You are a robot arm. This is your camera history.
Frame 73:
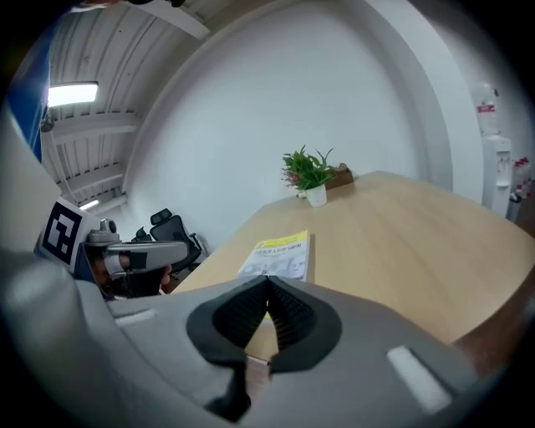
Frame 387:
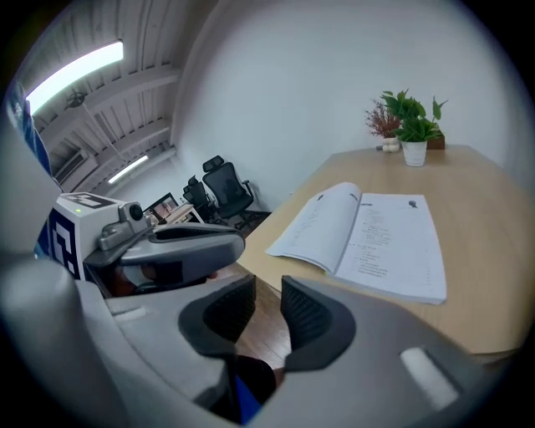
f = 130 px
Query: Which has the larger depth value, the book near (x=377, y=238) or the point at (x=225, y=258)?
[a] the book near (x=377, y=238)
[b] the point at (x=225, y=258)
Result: a
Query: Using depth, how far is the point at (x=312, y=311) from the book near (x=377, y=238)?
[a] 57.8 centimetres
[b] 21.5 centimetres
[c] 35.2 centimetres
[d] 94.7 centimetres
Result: b
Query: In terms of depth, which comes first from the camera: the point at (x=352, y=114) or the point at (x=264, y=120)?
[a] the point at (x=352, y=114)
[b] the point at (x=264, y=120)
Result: a
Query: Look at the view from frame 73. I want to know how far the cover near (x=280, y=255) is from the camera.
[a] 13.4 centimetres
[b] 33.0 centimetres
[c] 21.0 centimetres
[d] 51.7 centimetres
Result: b
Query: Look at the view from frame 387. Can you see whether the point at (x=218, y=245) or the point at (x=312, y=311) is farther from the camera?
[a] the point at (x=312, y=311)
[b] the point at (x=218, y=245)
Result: b
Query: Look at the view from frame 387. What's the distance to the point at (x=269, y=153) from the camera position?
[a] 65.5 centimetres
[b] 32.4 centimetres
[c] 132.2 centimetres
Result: c
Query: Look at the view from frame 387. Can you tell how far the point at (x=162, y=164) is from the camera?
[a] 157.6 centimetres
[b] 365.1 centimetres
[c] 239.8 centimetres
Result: b
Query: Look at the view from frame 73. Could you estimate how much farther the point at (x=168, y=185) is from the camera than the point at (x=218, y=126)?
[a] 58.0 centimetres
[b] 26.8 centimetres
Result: a
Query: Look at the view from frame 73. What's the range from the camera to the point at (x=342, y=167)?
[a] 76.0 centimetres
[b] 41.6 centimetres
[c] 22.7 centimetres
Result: a
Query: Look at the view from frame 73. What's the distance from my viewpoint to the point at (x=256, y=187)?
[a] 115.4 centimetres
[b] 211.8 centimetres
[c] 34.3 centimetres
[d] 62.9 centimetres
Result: a
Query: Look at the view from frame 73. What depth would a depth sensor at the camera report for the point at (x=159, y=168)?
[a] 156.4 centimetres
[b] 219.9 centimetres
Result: a
